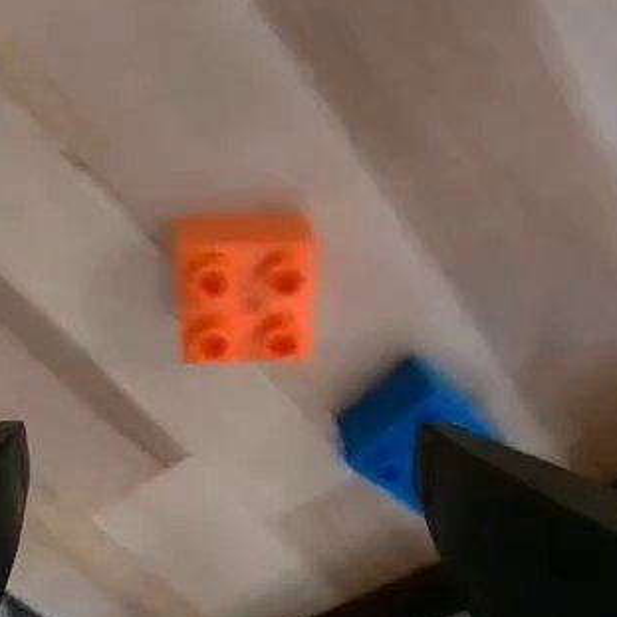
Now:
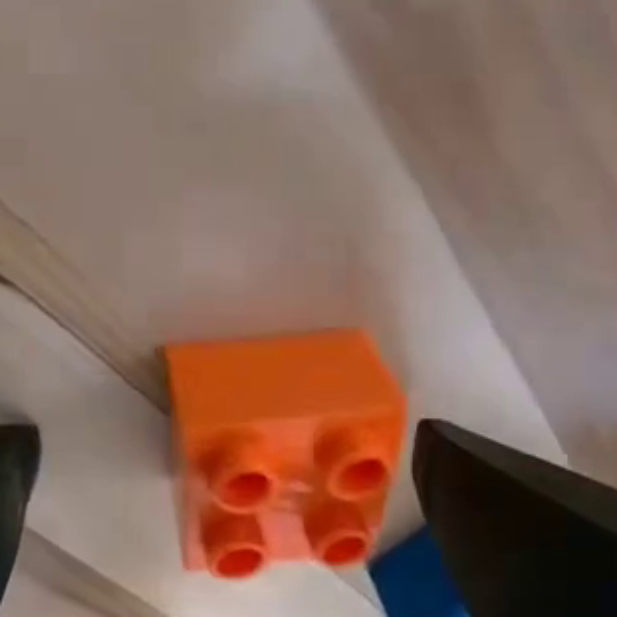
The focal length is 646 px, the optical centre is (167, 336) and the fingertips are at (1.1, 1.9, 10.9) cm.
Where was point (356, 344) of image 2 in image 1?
[296, 220]
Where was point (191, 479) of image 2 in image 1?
[183, 296]
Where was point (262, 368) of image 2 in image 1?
[231, 227]
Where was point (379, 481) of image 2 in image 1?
[300, 287]
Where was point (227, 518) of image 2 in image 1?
[203, 317]
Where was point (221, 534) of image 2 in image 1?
[198, 327]
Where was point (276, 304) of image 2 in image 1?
[244, 192]
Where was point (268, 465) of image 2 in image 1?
[227, 270]
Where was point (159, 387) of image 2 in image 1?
[168, 244]
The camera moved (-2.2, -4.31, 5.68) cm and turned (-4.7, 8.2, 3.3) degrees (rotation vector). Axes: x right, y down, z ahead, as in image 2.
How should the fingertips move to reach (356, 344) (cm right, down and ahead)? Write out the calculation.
Same point in image 1: (296, 220)
Lens distortion: small
With the camera's turn undone = (296, 220) rotated by (4.7, -8.2, -3.3) degrees = (195, 162)
Parallax in y = 162 - 344 = -182 px
Pixels from centre = 162 - 336 = -174 px
Depth = (focal length * move down - pixels from centre * move ahead) / parallax = (646 * (-4.31) - (-174) * 5.68) / (-182) = (-2784.26 - (-988.32)) / (-182) = -1795.94 / (-182) = 9.9 cm
Right of the camera = (x - centre x) * depth / focal length = (356 - 167) * 9.9 / 646 = 2.9 cm
Down from the camera = (y - centre y) * depth / focal length = (344 - 336) * 9.9 / 646 = 0.1 cm
From the fingertips = (right, down, depth) - fingertips = (2.9, 0.1, 9.9) - (1.1, 1.9, 10.9) = (1.8, -1.8, -1.0) cm
Would the fingertips close on that exact spot? no
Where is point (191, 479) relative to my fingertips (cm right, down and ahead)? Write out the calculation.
Same point in image 1: (183, 296)
Lens distortion: small
With the camera's turn undone = (183, 296) rotated by (4.7, -8.2, -3.3) degrees = (86, 244)
Parallax in y = 244 - 479 = -235 px
Pixels from centre = 244 - 336 = -92 px
Depth = (focal length * move down - pixels from centre * move ahead) / parallax = (646 * (-4.31) - (-92) * 5.68) / (-235) = (-2784.26 - (-522.56)) / (-235) = -2261.7 / (-235) = 9.6 cm
Right of the camera = (x - centre x) * depth / focal length = (191 - 167) * 9.6 / 646 = 0.4 cm
Down from the camera = (y - centre y) * depth / focal length = (479 - 336) * 9.6 / 646 = 2.1 cm
From the fingertips = (right, down, depth) - fingertips = (0.4, 2.1, 9.6) - (1.1, 1.9, 10.9) = (-0.7, 0.2, -1.3) cm
Would the fingertips close on that exact spot? yes
